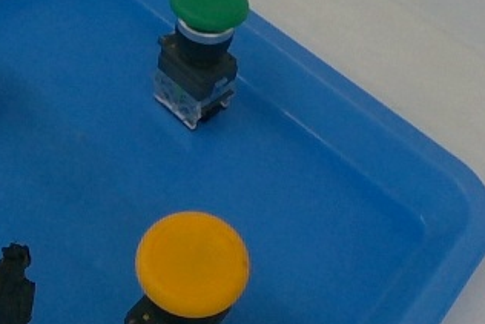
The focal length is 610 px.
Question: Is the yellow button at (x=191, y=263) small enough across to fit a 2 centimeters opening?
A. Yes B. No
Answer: B

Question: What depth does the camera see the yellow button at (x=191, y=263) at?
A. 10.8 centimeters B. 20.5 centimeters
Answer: B

